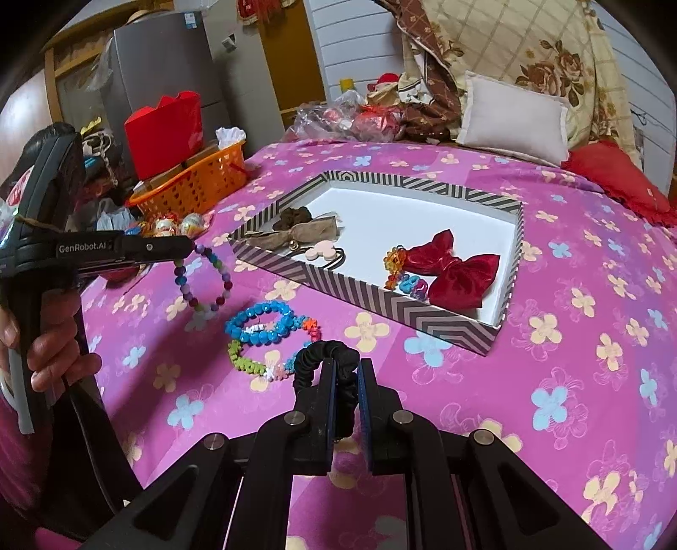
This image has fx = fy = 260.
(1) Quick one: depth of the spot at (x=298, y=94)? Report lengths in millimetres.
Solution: It's roughly 1065 mm from the lens.
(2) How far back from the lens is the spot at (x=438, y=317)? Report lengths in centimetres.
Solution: About 18.0 cm from the camera.
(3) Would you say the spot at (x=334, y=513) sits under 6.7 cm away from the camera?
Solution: no
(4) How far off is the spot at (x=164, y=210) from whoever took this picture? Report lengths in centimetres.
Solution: About 43.7 cm from the camera.
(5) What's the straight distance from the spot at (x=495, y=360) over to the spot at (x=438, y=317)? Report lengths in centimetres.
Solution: 6.1 cm or so.
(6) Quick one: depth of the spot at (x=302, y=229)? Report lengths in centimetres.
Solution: Roughly 31.1 cm from the viewpoint.
